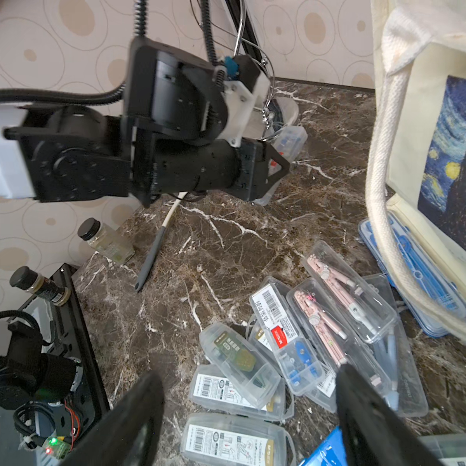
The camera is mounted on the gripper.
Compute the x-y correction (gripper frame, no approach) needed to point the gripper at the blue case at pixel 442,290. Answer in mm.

right by 211 millimeters, down by 94 millimeters

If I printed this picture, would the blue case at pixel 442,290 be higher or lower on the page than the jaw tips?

higher

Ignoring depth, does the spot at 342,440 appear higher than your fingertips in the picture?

no

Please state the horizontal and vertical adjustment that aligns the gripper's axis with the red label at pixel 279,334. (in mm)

right by 35 millimeters, down by 155 millimeters

